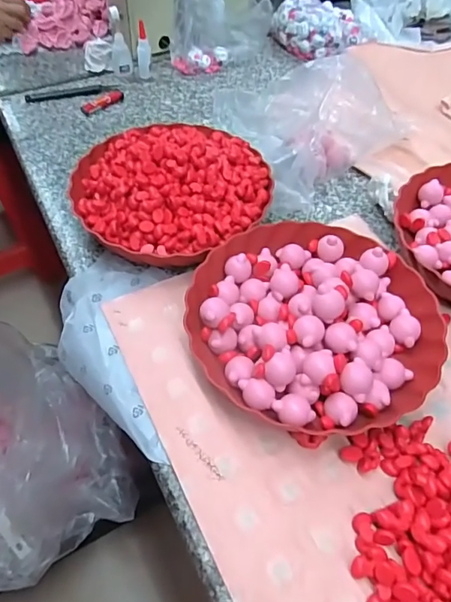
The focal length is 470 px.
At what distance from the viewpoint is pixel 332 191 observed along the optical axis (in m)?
0.64

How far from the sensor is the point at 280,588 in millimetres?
350

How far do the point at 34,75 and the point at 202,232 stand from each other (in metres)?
0.54

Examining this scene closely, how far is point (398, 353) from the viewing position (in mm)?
476

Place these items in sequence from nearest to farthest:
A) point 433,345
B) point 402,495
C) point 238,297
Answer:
point 402,495 < point 433,345 < point 238,297

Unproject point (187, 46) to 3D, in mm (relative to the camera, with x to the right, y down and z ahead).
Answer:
(-69, -457, 838)

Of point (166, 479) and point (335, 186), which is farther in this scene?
point (335, 186)

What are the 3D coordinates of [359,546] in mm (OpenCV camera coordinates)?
(106, 194, 370)

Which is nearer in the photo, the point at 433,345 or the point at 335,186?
the point at 433,345

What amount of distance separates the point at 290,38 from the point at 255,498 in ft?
2.65

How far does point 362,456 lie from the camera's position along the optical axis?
411 millimetres

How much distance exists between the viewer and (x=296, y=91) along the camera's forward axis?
24.54 inches

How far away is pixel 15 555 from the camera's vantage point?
2.705ft

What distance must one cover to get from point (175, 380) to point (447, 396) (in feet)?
0.87

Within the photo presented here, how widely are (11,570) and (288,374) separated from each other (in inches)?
28.07

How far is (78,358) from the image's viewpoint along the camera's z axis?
1.539 ft

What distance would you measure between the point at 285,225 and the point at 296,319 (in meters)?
0.13

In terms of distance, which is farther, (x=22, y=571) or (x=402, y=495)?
(x=22, y=571)

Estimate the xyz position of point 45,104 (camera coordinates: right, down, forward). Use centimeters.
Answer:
(-29.5, -32.0, 75.6)

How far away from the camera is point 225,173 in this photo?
1.843 feet

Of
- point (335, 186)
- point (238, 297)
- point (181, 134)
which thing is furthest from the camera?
point (335, 186)

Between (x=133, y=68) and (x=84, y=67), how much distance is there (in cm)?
9.5

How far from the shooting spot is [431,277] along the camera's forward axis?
19.85 inches
